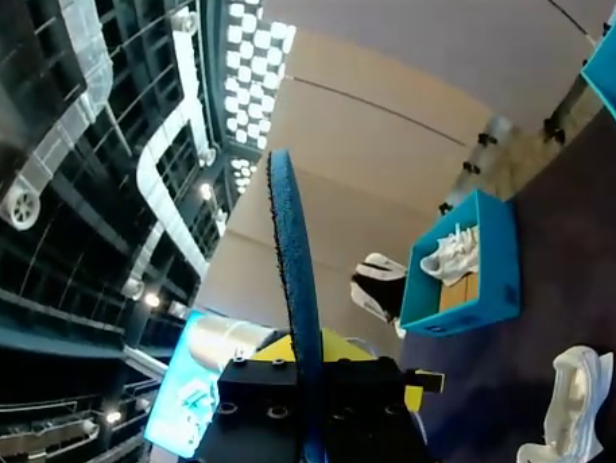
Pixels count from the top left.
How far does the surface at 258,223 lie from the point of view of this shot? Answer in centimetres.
roughly 232.2 centimetres
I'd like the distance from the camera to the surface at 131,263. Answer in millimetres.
roughly 5159 millimetres
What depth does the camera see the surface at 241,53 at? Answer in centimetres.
roughly 514.9 centimetres
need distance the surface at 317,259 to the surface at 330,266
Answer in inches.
roughly 4.8 inches
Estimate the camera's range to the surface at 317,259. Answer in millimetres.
roughly 2290 millimetres
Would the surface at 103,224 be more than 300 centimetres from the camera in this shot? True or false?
true
